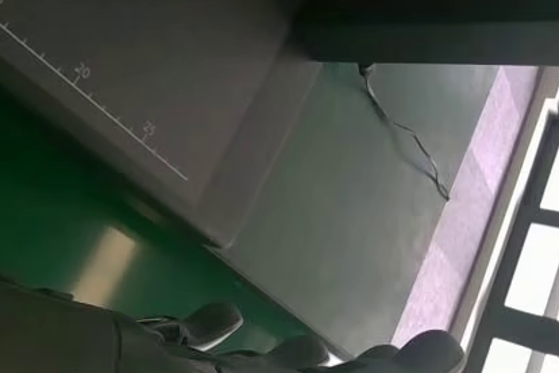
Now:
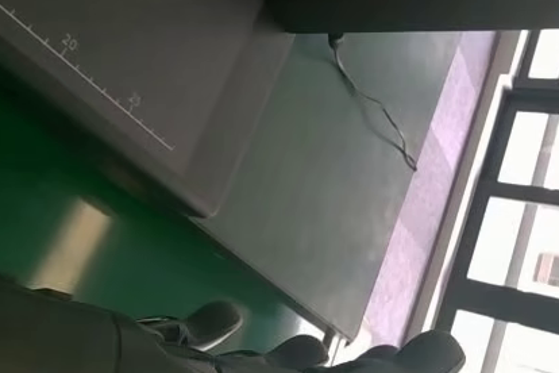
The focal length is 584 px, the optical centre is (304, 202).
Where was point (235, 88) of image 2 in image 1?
[256, 117]
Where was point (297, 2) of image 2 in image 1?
[323, 30]
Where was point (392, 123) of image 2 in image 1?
[424, 152]
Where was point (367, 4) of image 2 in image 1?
[395, 35]
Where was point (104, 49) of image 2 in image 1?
[119, 78]
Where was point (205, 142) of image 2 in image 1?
[223, 172]
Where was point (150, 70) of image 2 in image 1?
[167, 99]
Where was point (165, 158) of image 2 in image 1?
[180, 188]
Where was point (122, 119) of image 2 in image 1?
[135, 149]
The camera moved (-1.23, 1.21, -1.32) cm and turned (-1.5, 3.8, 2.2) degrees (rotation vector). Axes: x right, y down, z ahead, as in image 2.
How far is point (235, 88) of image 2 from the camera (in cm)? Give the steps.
Match in image 1: (256, 117)
Lens distortion: small
Without the rotation = (256, 117) rotated by (1.5, -3.8, -2.2) degrees = (213, 103)
Disparity in x = 213 - 235 = -22 px
Pixels from centre = 213 - 304 = -91 px
Depth = (focal length * move right - pixels from centre * move ahead) / disparity = (584 * (-1.23) - (-91) * (-1.32)) / (-22) = (-718.32 - 120.12) / (-22) = -838.44 / (-22) = 38.1 cm
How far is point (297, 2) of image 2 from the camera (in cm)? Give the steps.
Match in image 1: (323, 30)
Lens distortion: small
Without the rotation = (323, 30) rotated by (1.5, -3.8, -2.2) degrees = (277, 13)
Disparity in x = 277 - 297 = -20 px
Pixels from centre = 277 - 304 = -27 px
Depth = (focal length * move right - pixels from centre * move ahead) / disparity = (584 * (-1.23) - (-27) * (-1.32)) / (-20) = (-718.32 - 35.64) / (-20) = -753.96 / (-20) = 37.7 cm
